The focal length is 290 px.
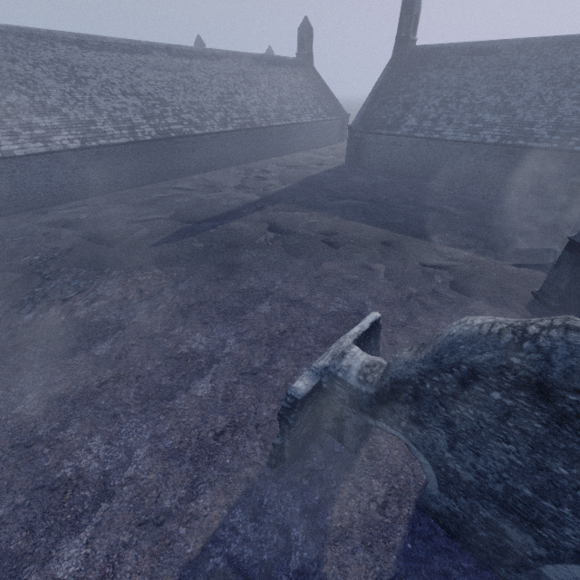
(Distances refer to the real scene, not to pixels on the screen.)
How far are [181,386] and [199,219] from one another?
36.4 feet

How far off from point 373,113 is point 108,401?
2873 cm

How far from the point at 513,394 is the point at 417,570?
339 centimetres

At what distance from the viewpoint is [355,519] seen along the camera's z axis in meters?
4.86

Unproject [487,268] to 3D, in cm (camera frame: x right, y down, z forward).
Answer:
(796, -86, 1171)

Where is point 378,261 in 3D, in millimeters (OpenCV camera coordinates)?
(3704, -1197, 12156)

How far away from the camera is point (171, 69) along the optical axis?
24.8 meters

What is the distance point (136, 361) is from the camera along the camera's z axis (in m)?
7.66

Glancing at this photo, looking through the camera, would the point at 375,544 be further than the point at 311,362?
No

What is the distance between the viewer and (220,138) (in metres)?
25.4

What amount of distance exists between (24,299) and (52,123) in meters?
13.9

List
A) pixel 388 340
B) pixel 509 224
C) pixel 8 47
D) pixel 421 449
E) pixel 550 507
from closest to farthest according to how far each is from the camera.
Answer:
1. pixel 550 507
2. pixel 421 449
3. pixel 388 340
4. pixel 509 224
5. pixel 8 47

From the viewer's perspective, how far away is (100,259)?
1216 cm

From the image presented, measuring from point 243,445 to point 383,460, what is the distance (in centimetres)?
278

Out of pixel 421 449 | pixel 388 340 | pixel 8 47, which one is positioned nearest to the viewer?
pixel 421 449

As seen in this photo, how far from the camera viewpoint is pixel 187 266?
11703mm

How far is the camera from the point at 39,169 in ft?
55.6

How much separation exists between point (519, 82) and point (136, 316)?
29.0 meters

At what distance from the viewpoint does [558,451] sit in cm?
297

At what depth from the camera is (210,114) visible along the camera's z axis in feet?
82.2

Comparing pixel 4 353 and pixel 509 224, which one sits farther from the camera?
pixel 509 224

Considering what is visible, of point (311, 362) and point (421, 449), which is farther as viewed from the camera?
point (311, 362)

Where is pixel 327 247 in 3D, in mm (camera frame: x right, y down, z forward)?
(1708, -1914, 13172)
